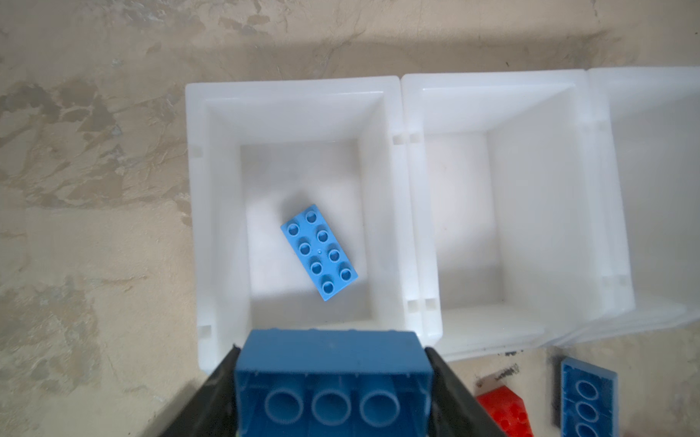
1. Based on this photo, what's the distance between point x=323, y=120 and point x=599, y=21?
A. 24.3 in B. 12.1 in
B.
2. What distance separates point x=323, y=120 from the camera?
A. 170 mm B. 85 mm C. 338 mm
A.
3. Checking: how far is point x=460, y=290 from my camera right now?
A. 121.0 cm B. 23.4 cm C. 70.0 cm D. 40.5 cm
B.
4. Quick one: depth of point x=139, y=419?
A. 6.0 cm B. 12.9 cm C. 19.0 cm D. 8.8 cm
C.
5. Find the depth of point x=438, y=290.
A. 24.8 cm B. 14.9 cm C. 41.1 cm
B.
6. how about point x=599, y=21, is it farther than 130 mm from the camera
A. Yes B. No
A.
